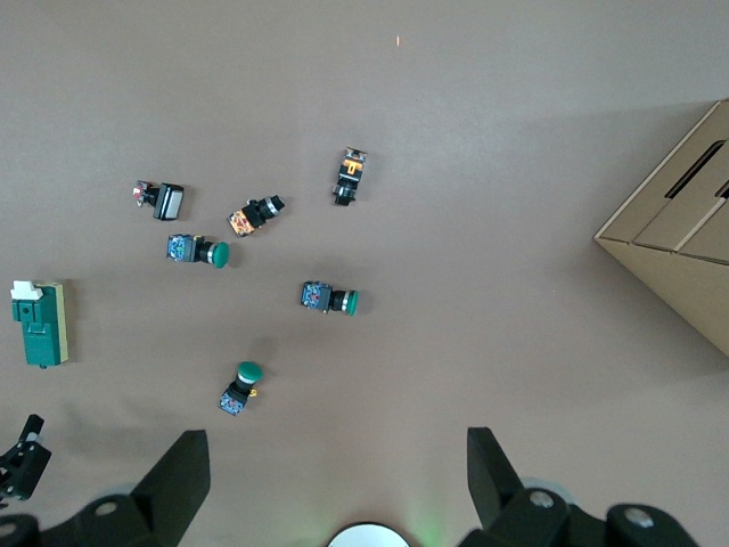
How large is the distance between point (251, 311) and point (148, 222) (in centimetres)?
19.6

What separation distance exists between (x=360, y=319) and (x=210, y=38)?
1.449ft

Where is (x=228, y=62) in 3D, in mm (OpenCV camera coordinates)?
(-189, -290, 595)

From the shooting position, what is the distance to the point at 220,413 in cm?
69.4

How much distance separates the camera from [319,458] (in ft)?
2.316

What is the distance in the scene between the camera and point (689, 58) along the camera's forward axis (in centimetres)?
58.2

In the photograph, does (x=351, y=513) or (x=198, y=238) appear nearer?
(x=198, y=238)

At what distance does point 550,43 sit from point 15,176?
77.2cm

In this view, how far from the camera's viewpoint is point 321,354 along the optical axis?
0.672 meters

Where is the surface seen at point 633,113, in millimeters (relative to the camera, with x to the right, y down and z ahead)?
(365, -221, 597)

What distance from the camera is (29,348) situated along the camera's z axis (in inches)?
25.14

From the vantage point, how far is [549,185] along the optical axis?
2.026 ft

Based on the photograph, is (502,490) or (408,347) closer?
(502,490)

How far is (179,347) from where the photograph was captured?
674 millimetres

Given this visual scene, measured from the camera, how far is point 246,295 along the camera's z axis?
657 mm

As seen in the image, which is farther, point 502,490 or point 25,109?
point 25,109

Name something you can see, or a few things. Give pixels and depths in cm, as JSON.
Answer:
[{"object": "switch", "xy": [38, 324], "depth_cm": 62.8}]

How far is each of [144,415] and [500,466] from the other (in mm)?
718
